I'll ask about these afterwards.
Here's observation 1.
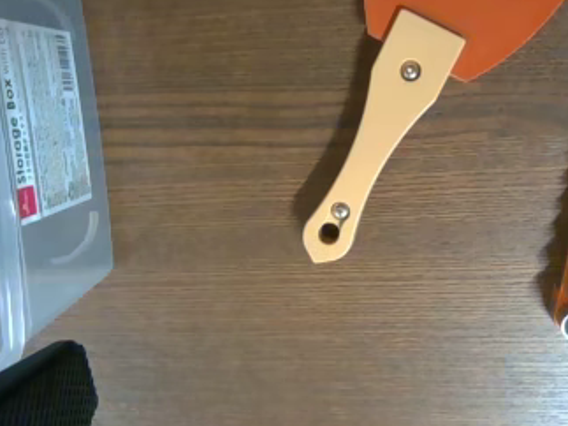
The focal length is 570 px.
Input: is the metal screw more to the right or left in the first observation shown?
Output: right
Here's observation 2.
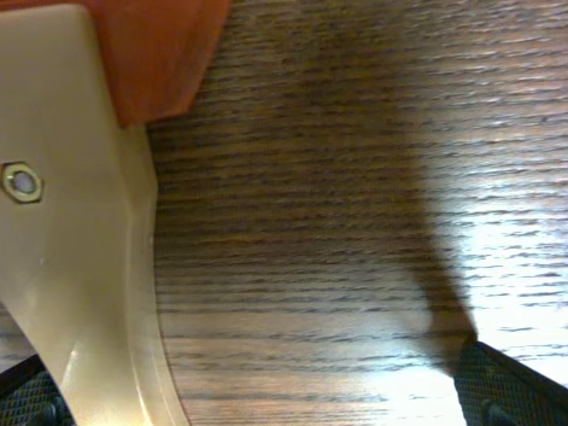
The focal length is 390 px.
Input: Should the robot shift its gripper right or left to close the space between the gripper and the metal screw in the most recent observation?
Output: left
